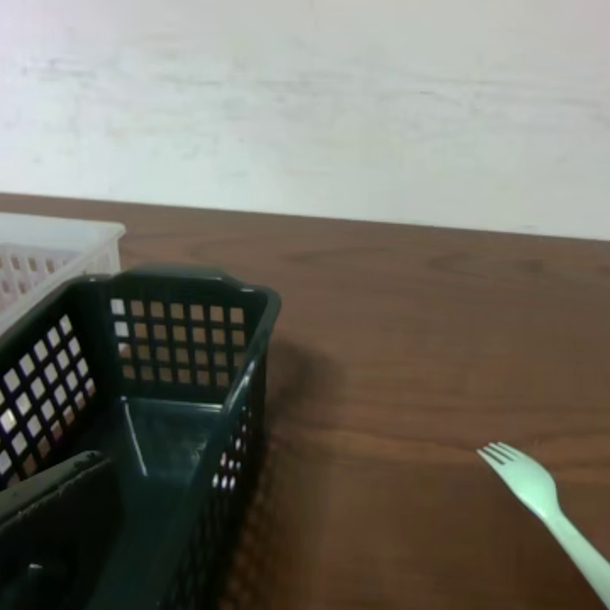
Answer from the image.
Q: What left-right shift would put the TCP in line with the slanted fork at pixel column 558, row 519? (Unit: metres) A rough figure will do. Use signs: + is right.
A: +0.10
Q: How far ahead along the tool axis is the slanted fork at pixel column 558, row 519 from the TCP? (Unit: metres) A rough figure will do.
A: 0.14
